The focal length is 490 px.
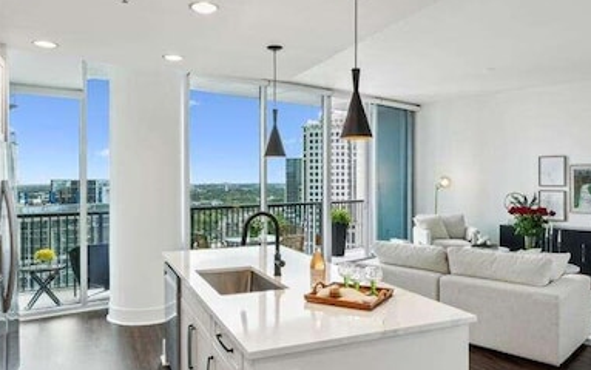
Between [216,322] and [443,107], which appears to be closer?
[216,322]

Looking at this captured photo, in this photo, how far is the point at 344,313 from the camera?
2098 millimetres

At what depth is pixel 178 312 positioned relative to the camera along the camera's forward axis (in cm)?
326

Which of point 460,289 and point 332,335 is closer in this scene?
point 332,335

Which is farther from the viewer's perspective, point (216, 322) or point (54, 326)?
point (54, 326)

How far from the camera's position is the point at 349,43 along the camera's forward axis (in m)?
3.90

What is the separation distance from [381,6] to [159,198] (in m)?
3.10

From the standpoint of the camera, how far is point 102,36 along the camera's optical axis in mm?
3740

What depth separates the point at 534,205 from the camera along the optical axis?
25.1 ft

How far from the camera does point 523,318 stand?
3.69 metres

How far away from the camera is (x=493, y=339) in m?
3.91

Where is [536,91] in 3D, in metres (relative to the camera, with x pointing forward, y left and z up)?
(7.82, -3.87, 1.49)

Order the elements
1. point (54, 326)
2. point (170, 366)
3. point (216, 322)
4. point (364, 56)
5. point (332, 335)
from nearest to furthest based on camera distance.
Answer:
point (332, 335)
point (216, 322)
point (170, 366)
point (54, 326)
point (364, 56)

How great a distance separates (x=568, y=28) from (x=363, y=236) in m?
4.91

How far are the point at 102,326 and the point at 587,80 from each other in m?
7.26

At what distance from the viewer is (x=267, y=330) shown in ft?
6.10

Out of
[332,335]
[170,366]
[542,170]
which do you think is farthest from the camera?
[542,170]

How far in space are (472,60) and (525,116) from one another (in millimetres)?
2404

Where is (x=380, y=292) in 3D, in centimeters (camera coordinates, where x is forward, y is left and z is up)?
(232, -41, -52)

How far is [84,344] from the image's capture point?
14.4 feet

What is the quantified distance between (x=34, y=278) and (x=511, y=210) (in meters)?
6.00

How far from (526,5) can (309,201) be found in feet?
13.8

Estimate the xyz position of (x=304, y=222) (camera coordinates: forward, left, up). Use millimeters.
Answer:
(7601, -152, -603)
